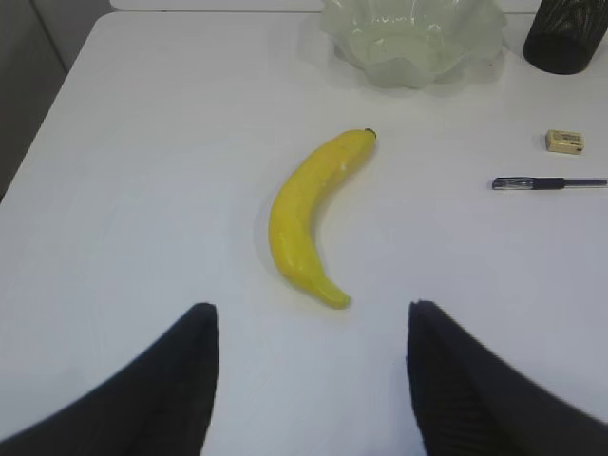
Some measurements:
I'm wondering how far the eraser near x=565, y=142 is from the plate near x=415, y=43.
About 23.1 cm
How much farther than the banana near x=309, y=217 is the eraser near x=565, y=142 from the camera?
About 8.0 cm
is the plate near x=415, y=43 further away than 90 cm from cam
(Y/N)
N
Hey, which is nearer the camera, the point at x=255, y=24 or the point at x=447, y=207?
The point at x=447, y=207
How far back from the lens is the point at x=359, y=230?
About 42.5 cm
